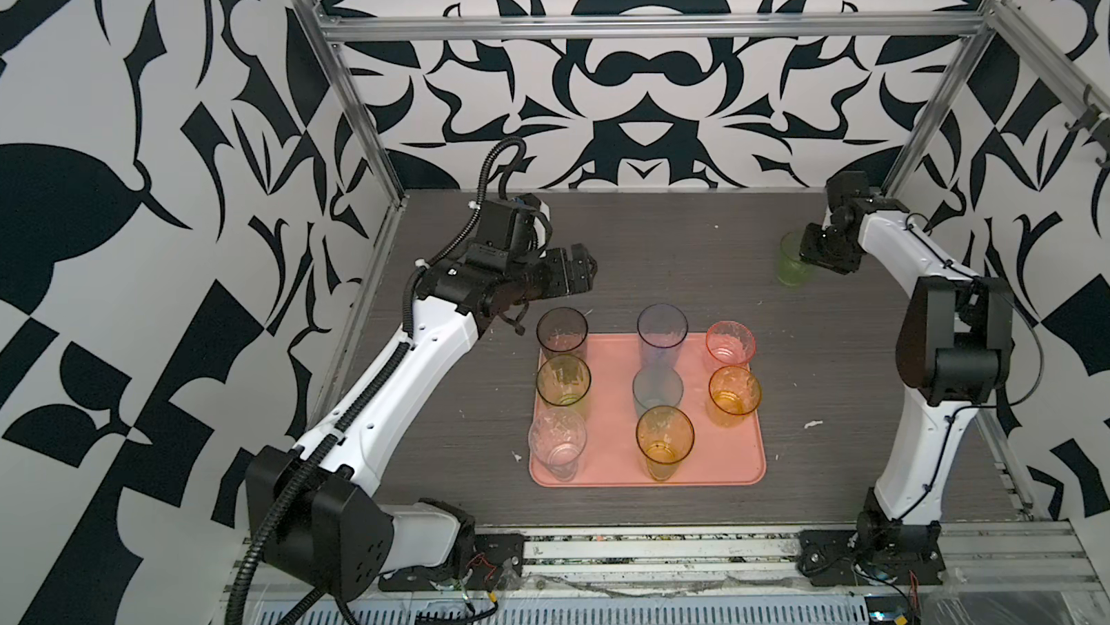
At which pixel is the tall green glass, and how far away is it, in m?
(561, 374), 0.850 m
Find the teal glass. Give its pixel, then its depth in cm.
(651, 388), 87.2 cm
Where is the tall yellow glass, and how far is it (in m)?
(662, 443), 0.852 m
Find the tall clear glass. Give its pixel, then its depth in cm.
(558, 443), 85.1 cm
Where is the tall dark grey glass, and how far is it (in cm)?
(558, 328), 86.1 cm
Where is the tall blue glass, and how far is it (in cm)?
(660, 328), 86.0 cm
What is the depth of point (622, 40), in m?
0.997
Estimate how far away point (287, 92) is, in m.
0.903
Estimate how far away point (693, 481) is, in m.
0.799
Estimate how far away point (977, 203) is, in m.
0.992
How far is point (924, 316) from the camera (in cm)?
55.6
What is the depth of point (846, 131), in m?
1.171
